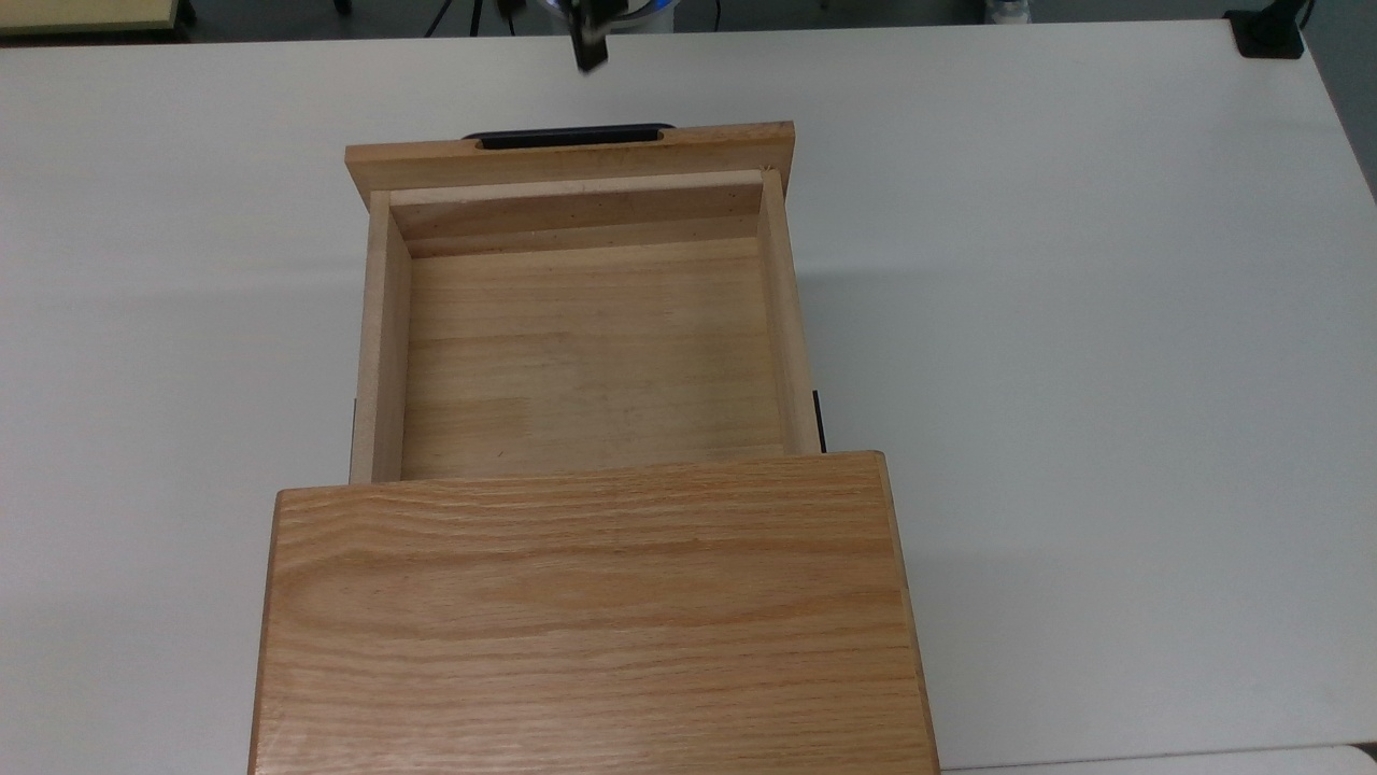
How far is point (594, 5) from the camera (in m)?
0.57
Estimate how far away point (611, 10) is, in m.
0.58
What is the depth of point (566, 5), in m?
0.58
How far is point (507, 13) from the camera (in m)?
0.66
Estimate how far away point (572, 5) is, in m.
0.58
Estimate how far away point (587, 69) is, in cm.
62.8
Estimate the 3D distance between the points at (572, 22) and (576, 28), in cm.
1.0
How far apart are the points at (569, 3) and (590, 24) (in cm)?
2.1
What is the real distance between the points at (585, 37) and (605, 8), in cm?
3.0
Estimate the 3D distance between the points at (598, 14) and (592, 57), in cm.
4.1
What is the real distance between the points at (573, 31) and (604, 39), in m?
0.02
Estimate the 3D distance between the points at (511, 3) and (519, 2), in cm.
0.6
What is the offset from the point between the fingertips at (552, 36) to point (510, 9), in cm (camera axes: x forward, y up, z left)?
1.2, 2.3, 3.1
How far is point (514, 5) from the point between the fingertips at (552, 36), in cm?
4.0
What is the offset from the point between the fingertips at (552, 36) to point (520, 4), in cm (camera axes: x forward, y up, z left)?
1.6, 2.8, 2.5
